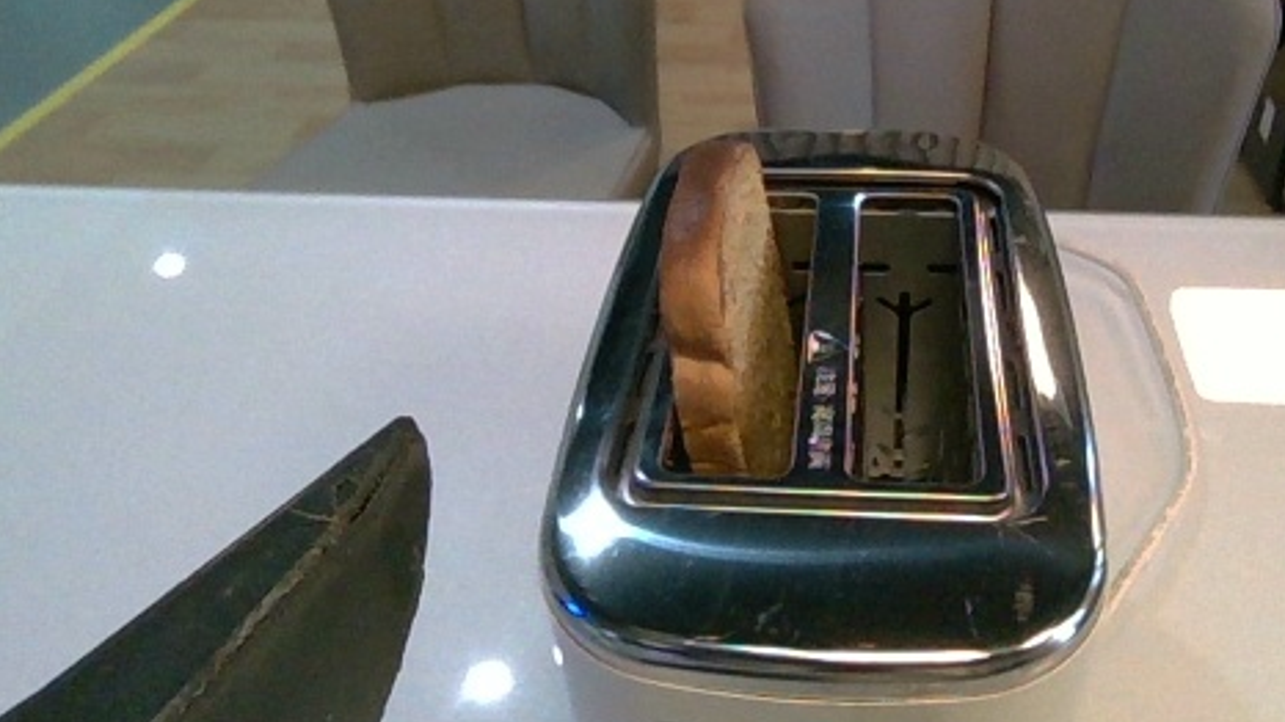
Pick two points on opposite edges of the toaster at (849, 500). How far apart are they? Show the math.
Actual span ≈ 14.8 cm
Edges: (550, 500), (1098, 500)
Span in the image = 1098 − 550 = 548 px
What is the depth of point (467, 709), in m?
0.45
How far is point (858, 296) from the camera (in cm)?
37.2
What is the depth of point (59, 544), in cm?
53.4
